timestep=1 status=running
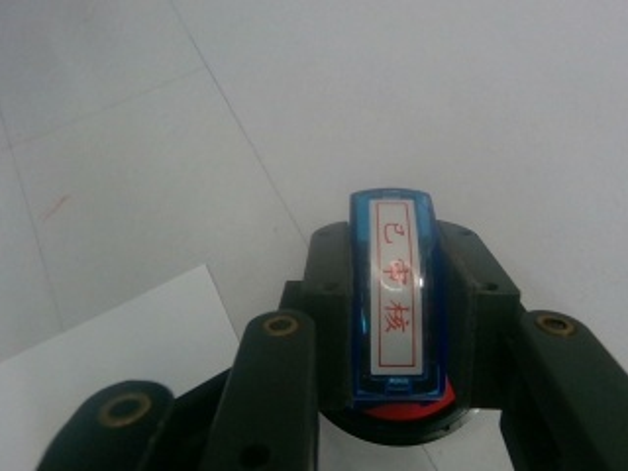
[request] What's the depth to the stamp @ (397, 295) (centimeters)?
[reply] 8.9
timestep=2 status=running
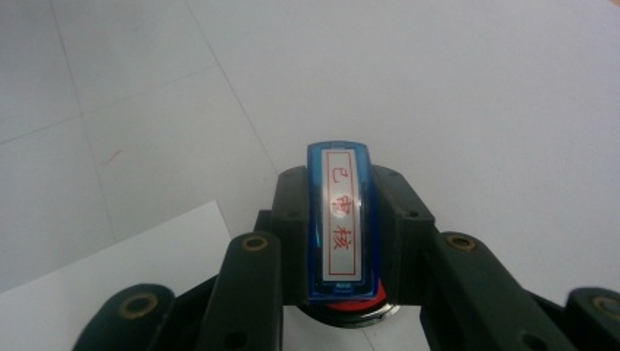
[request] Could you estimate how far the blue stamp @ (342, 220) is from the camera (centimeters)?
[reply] 9.0
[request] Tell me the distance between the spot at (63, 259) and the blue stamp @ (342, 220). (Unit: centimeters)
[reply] 15.5
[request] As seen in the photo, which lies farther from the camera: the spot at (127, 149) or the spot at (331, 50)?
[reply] spot at (331, 50)
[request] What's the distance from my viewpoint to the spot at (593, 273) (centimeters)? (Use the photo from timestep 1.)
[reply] 15.0
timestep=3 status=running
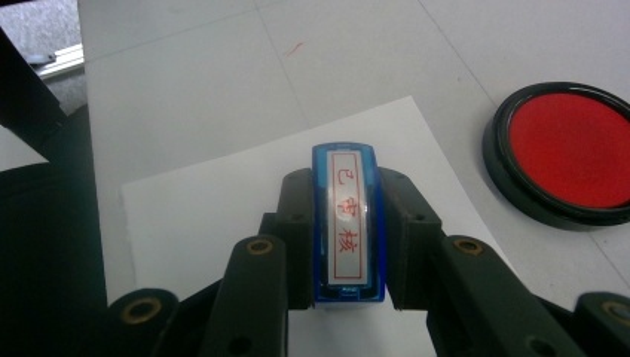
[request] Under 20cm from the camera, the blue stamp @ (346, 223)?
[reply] Yes.
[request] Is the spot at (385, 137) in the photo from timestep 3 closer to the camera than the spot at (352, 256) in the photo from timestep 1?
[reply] No.
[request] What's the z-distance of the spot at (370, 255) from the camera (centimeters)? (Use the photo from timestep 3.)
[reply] 8.8
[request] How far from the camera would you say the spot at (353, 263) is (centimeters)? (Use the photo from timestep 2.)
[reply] 8.8
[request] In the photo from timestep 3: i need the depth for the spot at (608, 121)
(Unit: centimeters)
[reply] 14.2
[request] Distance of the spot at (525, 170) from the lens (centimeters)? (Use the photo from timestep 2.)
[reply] 18.5
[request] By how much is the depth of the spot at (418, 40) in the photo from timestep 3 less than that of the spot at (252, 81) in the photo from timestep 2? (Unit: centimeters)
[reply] 3.1
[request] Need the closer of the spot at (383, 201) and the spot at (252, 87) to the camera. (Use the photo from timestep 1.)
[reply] spot at (383, 201)
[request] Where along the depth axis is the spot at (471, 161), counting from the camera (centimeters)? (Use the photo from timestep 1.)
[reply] 17.4
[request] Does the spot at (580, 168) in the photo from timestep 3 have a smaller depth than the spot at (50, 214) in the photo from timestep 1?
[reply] Yes.
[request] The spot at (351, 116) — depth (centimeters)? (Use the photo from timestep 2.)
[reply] 20.1
